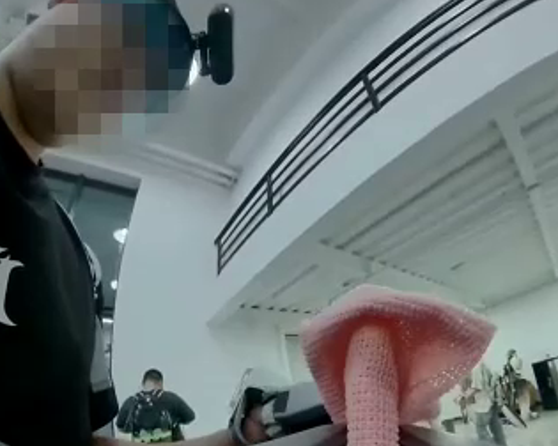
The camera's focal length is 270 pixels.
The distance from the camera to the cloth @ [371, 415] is 0.2 ft.
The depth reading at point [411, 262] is 10.5 ft.
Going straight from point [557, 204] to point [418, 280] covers 7.4 ft.
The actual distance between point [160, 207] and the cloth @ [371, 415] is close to 15.2 ft.
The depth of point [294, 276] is 11.0 ft.
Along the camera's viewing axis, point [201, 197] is 15.6 ft out.
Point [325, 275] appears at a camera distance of 11.1 ft.
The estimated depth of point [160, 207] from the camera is 14.2 ft.
